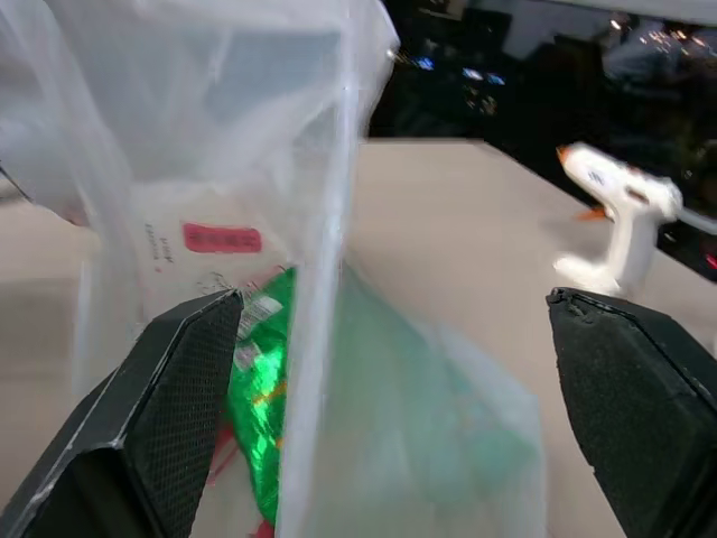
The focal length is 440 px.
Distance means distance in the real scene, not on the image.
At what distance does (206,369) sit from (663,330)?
0.257ft

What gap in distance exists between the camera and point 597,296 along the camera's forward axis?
0.283ft

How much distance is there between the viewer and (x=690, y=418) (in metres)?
0.058

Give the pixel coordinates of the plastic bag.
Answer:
(224, 168)

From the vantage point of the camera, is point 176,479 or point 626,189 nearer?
point 176,479

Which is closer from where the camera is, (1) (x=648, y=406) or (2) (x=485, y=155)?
(1) (x=648, y=406)

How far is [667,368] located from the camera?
0.065m

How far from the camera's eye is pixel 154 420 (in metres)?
0.061

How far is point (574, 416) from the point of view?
0.088 m

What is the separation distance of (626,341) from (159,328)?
0.078 metres

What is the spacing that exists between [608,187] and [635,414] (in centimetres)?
40.6

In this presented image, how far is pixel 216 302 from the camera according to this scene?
0.090 metres

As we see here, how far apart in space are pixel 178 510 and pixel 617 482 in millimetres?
72

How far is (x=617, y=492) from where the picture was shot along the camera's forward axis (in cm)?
7.3

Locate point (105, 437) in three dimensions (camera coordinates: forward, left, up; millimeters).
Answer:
(56, 31, -22)

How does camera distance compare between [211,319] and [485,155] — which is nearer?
[211,319]

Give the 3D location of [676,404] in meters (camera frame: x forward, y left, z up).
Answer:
(0.060, -0.046, -0.019)

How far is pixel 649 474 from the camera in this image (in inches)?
2.58
